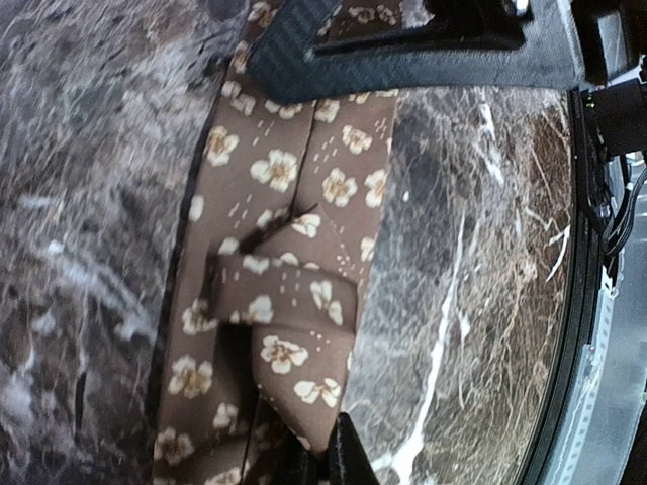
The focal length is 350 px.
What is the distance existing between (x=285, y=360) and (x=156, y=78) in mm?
83

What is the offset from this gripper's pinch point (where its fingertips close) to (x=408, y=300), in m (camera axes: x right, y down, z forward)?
(0.031, -0.034, 0.026)

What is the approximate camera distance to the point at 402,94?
0.416ft

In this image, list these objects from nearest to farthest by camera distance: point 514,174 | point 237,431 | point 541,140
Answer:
point 237,431 < point 514,174 < point 541,140

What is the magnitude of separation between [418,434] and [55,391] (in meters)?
0.12

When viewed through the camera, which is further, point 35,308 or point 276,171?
point 276,171

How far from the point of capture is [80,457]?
66mm

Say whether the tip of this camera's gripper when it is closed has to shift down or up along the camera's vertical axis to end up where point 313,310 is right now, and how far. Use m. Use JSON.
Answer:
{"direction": "up", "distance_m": 0.038}

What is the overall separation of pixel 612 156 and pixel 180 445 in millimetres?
359

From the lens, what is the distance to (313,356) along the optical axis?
0.08m

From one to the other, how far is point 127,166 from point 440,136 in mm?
117

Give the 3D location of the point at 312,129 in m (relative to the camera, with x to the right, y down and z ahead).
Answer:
(-0.001, -0.034, 0.101)

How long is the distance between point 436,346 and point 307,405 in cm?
7.1

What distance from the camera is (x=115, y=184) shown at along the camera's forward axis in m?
0.08

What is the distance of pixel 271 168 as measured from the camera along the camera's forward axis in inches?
3.73

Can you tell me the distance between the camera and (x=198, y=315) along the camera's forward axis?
0.08m

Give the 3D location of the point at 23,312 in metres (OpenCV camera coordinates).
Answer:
(-0.073, 0.017, 0.064)

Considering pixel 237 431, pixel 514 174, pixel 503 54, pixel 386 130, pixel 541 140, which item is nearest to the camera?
pixel 503 54

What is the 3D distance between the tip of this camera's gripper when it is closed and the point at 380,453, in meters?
0.04

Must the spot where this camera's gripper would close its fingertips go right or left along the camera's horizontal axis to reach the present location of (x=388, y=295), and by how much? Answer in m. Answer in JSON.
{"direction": "right", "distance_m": 0.023}

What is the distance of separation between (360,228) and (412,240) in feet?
0.09

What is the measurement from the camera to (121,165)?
0.08 m

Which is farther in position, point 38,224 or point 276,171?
point 276,171

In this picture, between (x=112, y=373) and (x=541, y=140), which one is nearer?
(x=112, y=373)

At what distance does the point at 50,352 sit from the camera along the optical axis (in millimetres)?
67

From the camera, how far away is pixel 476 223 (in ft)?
0.46

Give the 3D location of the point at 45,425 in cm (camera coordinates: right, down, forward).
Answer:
(-7.0, 4.8, 6.3)
